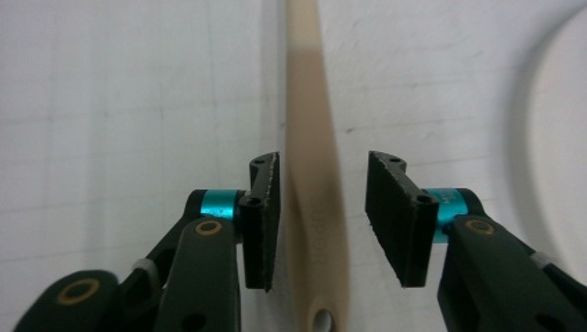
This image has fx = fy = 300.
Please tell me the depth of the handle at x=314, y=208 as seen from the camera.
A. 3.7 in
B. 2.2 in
A. 3.7 in
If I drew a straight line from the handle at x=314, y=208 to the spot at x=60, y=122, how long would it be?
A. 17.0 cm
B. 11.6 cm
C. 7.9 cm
B. 11.6 cm
